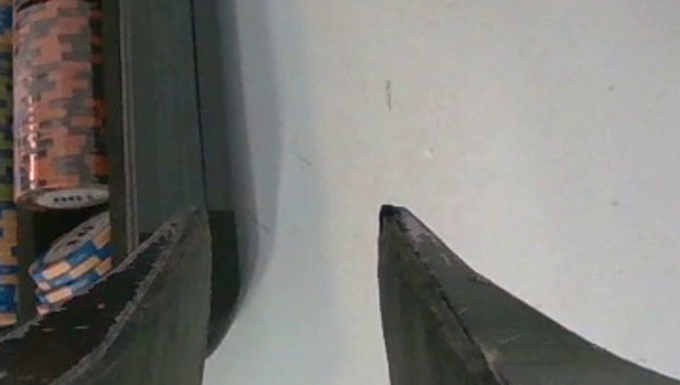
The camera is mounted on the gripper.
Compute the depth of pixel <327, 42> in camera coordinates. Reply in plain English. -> Pixel <327, 42> is at a depth of 27.6 cm.
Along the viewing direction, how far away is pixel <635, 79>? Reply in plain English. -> Pixel <635, 79> sits 21.0 cm from the camera.
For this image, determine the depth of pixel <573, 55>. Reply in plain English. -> The distance between the lens and pixel <573, 55> is 22.1 cm.
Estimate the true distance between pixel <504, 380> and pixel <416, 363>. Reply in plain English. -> The actual distance between pixel <504, 380> and pixel <416, 363> is close to 3.0 cm.
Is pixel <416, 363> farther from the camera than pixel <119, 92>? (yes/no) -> No
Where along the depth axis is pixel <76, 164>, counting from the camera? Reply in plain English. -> The range from the camera to pixel <76, 164> is 25.7 cm.
